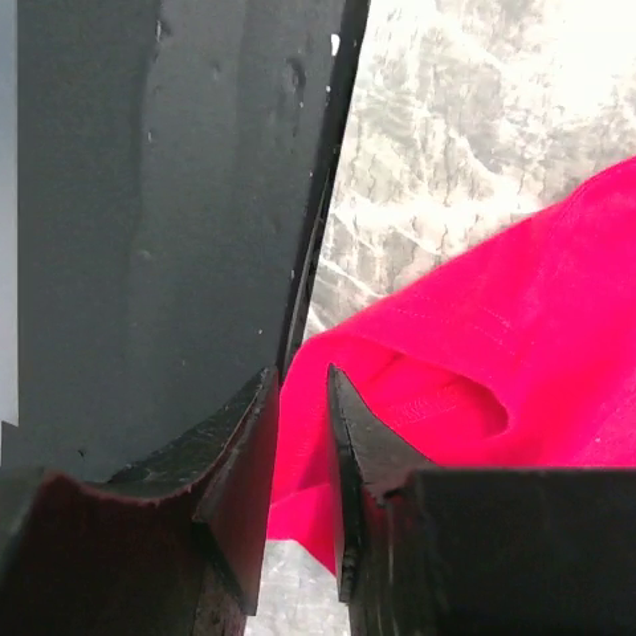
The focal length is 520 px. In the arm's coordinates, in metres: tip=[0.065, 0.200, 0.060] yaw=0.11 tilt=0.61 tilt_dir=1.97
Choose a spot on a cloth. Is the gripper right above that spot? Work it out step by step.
Cloth: at (569, 343)
Where the gripper would land: (326, 336)
Gap right in the image ≈ 0.084 m
Gap up in the image ≈ -0.001 m
Image right, in the arm's axes = (cos(yaw), sin(yaw)) = (cos(0.11), sin(0.11)) = (0.994, 0.110)
Image up, in the arm's axes = (-sin(yaw), cos(yaw)) = (-0.110, 0.994)
Move = gap right × image right + gap up × image up = 0.084 × (0.994, 0.110) + (-0.001) × (-0.110, 0.994) = (0.084, 0.008) m
Goal = tip + move = (0.065, 0.200) + (0.084, 0.008) = (0.149, 0.208) m
Distance to move = √(0.084² + 0.008²) = 0.084 m
Lined up (within 0.02 m)? 0.084 ≥ 0.02, so no
